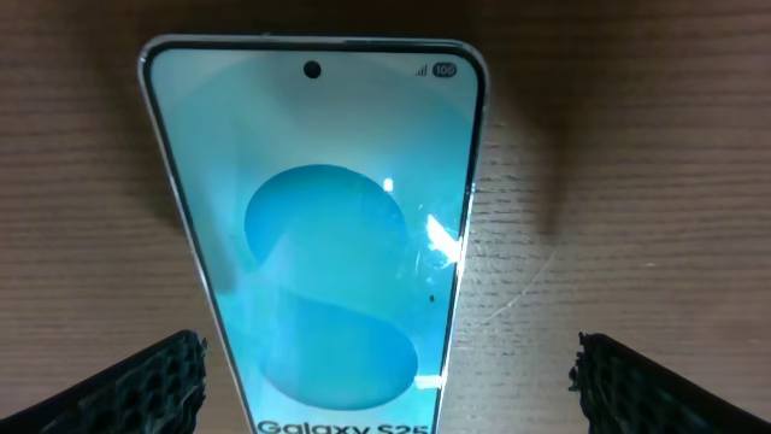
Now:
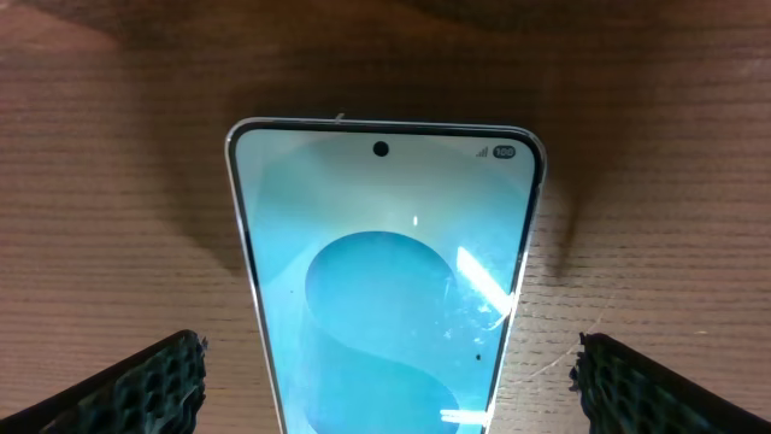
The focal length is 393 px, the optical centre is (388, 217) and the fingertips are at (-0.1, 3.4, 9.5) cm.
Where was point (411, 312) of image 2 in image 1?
[360, 254]
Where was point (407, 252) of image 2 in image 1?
[350, 187]
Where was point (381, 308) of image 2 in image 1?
[328, 251]
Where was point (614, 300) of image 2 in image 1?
[567, 236]
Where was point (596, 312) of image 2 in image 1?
[550, 250]
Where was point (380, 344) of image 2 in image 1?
[331, 291]
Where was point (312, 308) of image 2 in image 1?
[256, 254]
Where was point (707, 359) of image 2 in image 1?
[655, 292]
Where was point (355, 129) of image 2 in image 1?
[282, 47]
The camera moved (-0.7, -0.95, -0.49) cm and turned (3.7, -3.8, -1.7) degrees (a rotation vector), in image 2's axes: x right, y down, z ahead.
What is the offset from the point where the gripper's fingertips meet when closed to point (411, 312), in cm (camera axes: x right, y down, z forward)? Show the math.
Same point in image 1: (360, 254)
Lens distortion: small
Corrected for the turn = (360, 254) rotated by (-3.7, 3.8, 1.7) degrees = (385, 279)
Disparity in y = 279 - 312 = -33 px
Pixels from centre = 279 - 217 = 62 px
Depth = (focal length · move down - pixels from centre · move ahead) / disparity = (393 · (-0.95) - 62 · (-0.49)) / (-33) = (-373.35 - (-30.38)) / (-33) = -342.97 / (-33) = 10.4 cm
Right of the camera = (x - centre x) · depth / focal length = (411 - 388) · 10.4 / 393 = 0.6 cm
Down from the camera = (y - centre y) · depth / focal length = (312 - 217) · 10.4 / 393 = 2.5 cm
From the fingertips = (right, down, depth) - fingertips = (0.6, 2.5, 10.4) - (-0.1, 3.4, 9.5) = (0.7, -0.9, 0.9) cm
Between the fingers? maybe
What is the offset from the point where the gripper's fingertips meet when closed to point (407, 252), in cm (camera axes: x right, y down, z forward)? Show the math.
Same point in image 1: (350, 187)
Lens distortion: small
Corrected for the turn = (350, 187) rotated by (-3.7, 3.8, 1.7) degrees = (377, 212)
Disparity in y = 212 - 252 = -40 px
Pixels from centre = 212 - 217 = -5 px
Depth = (focal length · move down - pixels from centre · move ahead) / disparity = (393 · (-0.95) - (-5) · (-0.49)) / (-40) = (-373.35 - 2.45) / (-40) = -375.8 / (-40) = 9.4 cm
Right of the camera = (x - centre x) · depth / focal length = (407 - 388) · 9.4 / 393 = 0.5 cm
Down from the camera = (y - centre y) · depth / focal length = (252 - 217) · 9.4 / 393 = 0.8 cm
From the fingertips = (right, down, depth) - fingertips = (0.5, 0.8, 9.4) - (-0.1, 3.4, 9.5) = (0.6, -2.6, -0.1) cm
Between the fingers? no
